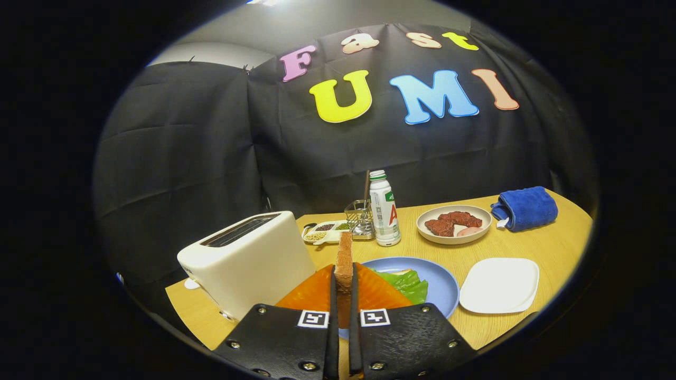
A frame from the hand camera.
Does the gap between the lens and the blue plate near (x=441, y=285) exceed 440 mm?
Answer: no
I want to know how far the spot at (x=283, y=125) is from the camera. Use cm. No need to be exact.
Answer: approx. 83 cm
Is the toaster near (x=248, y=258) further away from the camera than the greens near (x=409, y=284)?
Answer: no
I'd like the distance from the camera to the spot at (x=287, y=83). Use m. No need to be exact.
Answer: approx. 0.79 m
